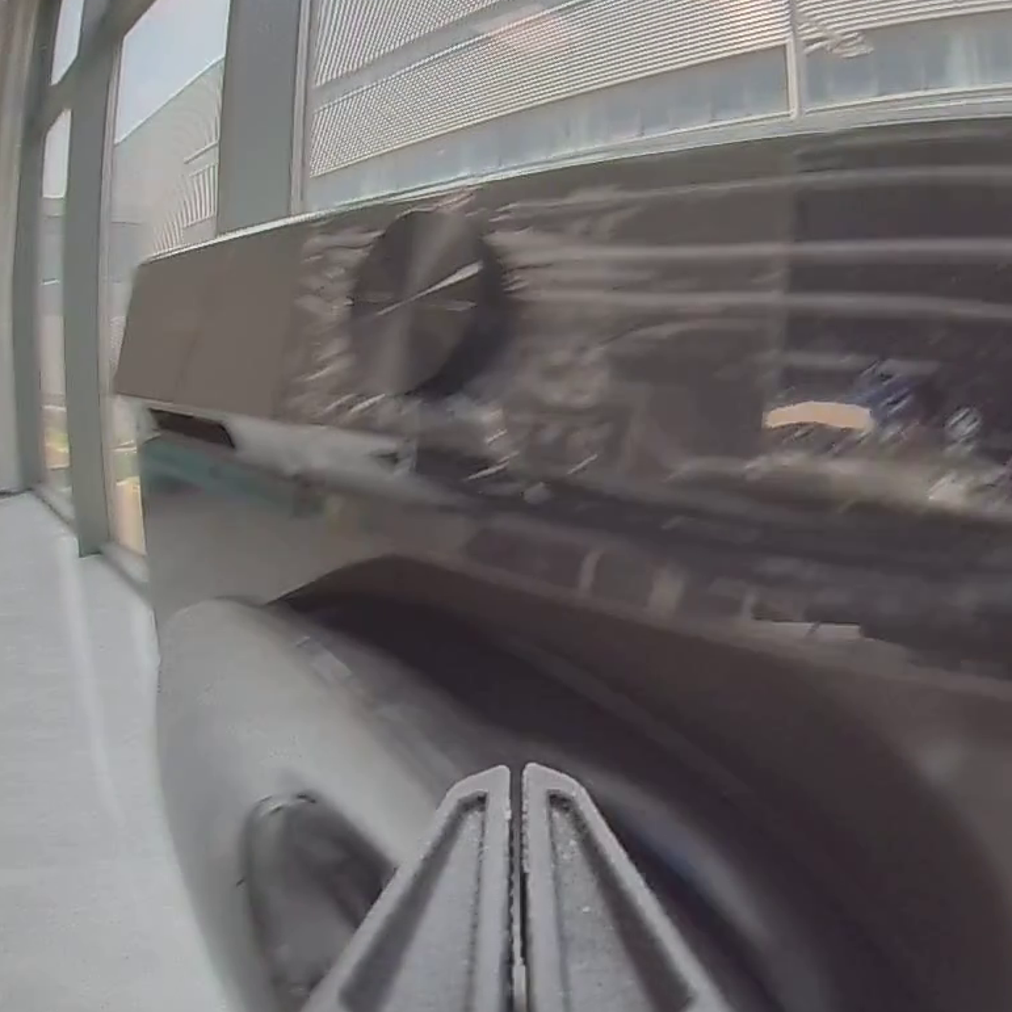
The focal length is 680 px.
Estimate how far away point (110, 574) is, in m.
2.158
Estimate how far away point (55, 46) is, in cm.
301.5
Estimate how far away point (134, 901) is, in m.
0.776
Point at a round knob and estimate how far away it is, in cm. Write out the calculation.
Position in the image: (428, 288)
Edge pixels: (426, 209), (426, 394)
Apparent size = 394 - 209 = 185 px
True size ≈ 5.9 cm
Depth = focal length × true size / apparent size = 680 × 5.9 / 185 = 21.7 cm
